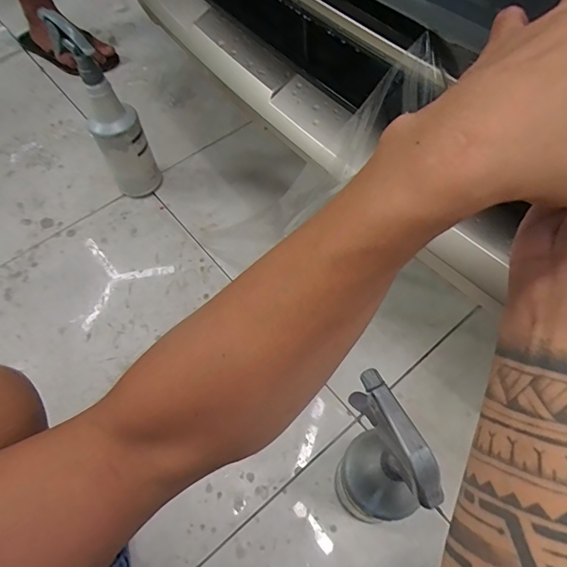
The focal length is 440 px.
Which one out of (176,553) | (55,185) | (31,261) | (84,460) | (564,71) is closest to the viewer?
(564,71)

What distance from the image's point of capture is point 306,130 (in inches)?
20.30

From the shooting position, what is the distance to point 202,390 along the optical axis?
0.679ft

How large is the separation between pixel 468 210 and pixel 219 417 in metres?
0.144

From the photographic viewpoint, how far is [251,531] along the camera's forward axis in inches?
22.69

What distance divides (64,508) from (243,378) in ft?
0.316

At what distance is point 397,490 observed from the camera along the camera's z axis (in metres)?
0.426

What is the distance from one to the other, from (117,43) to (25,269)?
82.7cm

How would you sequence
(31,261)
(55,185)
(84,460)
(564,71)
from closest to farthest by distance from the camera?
1. (564,71)
2. (84,460)
3. (31,261)
4. (55,185)

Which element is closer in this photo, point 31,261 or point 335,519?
point 335,519

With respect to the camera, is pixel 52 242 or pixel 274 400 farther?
pixel 52 242

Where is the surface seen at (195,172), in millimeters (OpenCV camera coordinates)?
(-177, -223, 884)

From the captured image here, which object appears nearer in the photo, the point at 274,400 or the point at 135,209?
the point at 274,400

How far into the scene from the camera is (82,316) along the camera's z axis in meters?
0.762

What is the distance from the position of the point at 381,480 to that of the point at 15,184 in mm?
893

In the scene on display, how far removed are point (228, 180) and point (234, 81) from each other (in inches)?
12.08

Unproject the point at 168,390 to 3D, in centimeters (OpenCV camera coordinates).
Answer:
(-5.6, 5.2, 21.4)

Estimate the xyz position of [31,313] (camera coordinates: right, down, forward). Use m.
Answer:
(-0.435, 0.051, 0.771)

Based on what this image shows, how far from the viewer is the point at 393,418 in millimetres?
347

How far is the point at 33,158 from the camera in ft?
3.132

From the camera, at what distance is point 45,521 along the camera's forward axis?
19.1 cm

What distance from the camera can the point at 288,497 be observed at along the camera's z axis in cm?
59.3

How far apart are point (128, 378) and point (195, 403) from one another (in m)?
0.045
